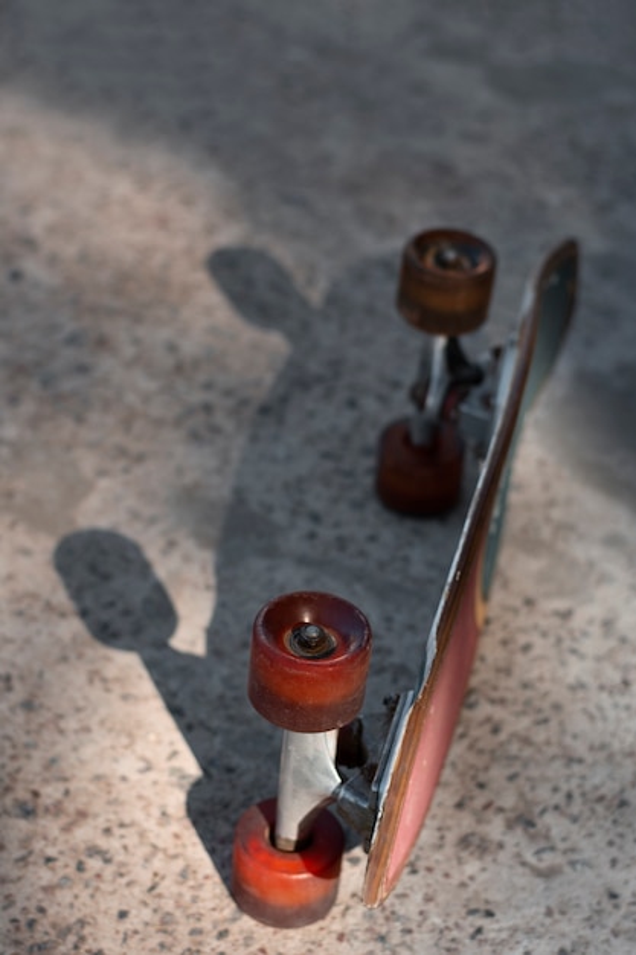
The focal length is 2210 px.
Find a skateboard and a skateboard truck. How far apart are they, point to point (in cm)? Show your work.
Skateboard: at (336, 632), depth: about 104.2 cm
Skateboard truck: at (308, 775), depth: about 108.4 cm
Gap across the image: about 7.4 cm
Depth gap = 108.4 - 104.2 = 4.2 cm
Total distance = sqrt(gap across the image^2 + depth gap^2) = sqrt(7.4^2 + 4.2^2) = 8.5 cm
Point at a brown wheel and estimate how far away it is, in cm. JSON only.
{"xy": [308, 661], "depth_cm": 101.7}
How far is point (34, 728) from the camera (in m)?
1.226
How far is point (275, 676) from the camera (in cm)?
102.3
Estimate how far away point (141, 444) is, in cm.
144.6
